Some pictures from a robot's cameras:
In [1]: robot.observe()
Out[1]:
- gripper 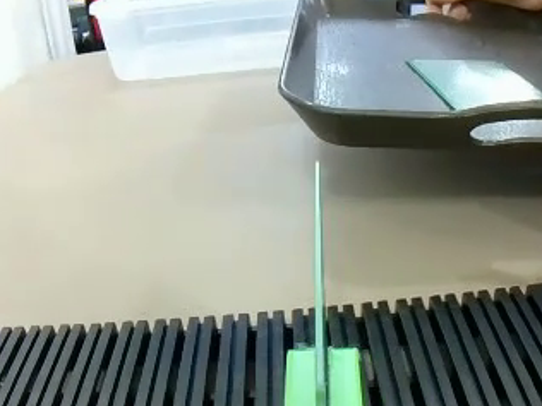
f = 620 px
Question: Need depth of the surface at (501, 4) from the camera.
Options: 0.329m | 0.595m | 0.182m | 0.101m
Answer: 0.595m

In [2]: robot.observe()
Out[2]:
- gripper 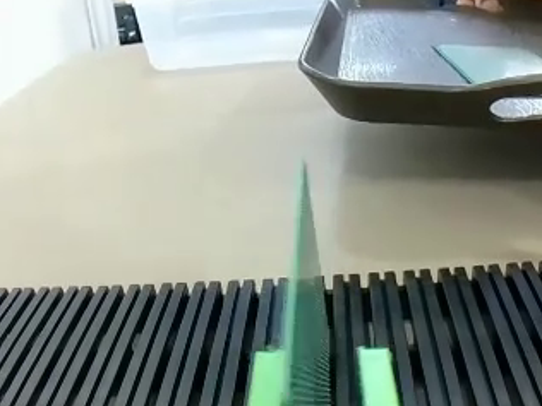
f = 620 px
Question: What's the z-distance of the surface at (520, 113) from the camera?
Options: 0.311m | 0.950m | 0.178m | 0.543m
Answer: 0.311m

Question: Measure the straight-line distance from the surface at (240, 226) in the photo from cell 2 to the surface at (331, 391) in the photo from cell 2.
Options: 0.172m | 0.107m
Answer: 0.172m

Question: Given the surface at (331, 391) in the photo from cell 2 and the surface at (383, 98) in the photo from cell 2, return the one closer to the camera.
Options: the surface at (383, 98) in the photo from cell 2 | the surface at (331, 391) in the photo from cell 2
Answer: the surface at (331, 391) in the photo from cell 2

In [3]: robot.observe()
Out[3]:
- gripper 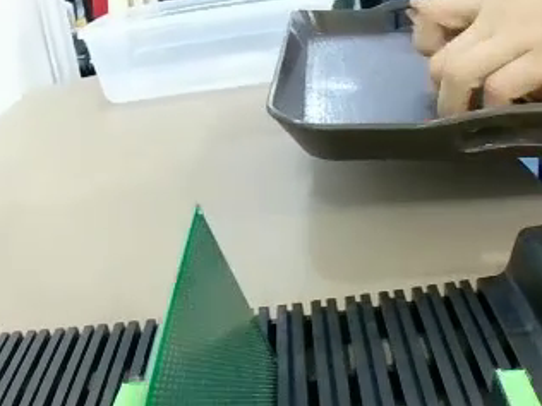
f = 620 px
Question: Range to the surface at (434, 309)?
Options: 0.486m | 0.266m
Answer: 0.266m

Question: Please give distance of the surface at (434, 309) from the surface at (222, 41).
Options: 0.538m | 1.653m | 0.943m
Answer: 0.538m

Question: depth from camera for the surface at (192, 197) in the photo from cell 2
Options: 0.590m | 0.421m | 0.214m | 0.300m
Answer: 0.421m

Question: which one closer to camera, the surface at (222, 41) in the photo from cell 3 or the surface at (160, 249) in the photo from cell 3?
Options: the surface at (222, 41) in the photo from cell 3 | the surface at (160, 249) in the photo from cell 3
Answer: the surface at (160, 249) in the photo from cell 3

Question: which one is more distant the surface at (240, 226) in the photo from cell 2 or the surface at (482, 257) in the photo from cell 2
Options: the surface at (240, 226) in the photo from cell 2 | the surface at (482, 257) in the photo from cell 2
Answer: the surface at (240, 226) in the photo from cell 2

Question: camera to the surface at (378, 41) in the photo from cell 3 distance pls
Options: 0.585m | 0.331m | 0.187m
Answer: 0.585m

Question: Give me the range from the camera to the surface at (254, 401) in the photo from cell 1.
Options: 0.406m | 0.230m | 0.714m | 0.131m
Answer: 0.230m

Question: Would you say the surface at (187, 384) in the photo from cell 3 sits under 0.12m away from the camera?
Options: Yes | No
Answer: No

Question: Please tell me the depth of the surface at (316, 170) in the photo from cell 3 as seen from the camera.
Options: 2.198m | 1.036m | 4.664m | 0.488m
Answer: 0.488m

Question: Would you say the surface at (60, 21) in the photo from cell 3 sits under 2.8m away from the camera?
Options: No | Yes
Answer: Yes

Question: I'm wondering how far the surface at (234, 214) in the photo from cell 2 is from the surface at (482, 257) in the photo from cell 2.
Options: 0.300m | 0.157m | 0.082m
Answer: 0.157m

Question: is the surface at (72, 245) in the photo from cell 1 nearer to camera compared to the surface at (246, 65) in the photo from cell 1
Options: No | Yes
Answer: Yes

